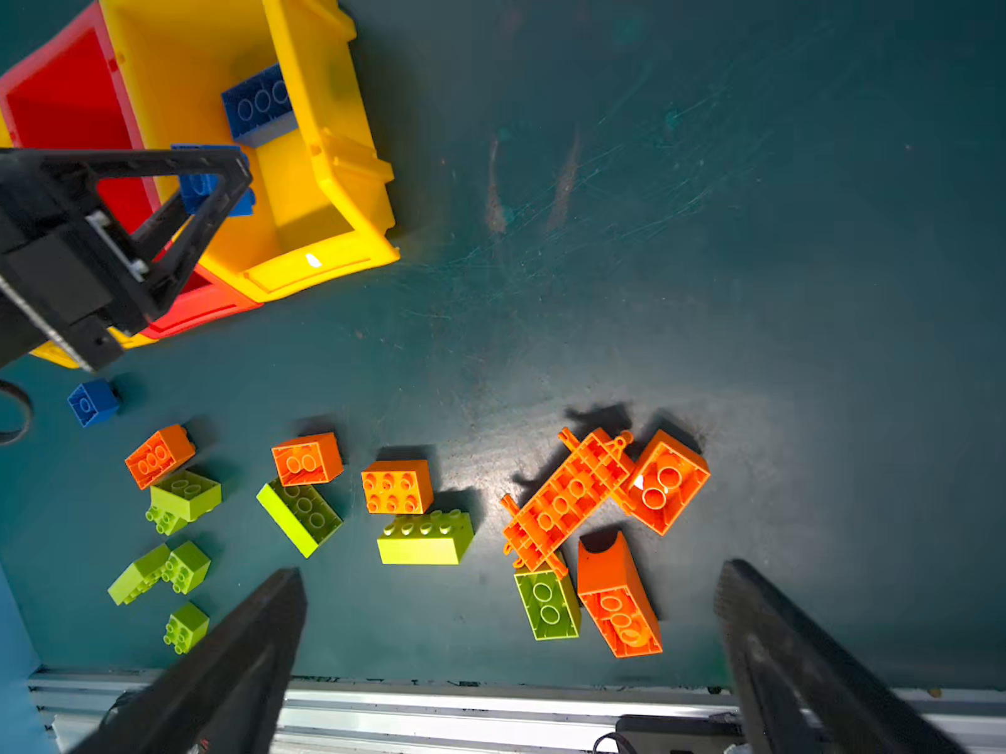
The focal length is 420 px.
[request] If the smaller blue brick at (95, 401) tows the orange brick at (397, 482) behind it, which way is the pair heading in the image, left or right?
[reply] left
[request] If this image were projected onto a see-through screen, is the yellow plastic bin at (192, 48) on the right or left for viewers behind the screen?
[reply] right
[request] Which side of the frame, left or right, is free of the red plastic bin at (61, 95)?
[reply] right
